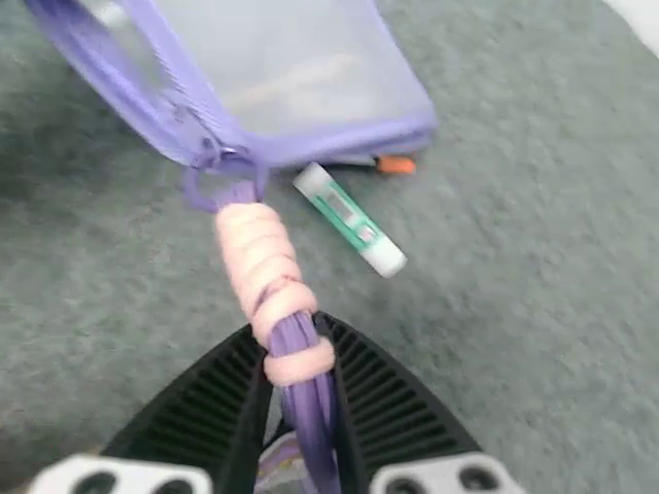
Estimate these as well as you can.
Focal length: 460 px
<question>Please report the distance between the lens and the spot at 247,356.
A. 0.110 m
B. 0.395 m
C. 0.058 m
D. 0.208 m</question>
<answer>A.</answer>
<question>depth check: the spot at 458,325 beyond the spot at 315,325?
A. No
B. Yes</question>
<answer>B.</answer>
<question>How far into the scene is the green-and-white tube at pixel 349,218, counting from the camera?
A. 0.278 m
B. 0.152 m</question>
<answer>A.</answer>
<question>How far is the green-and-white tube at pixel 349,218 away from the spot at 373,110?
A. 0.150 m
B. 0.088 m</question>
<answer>B.</answer>
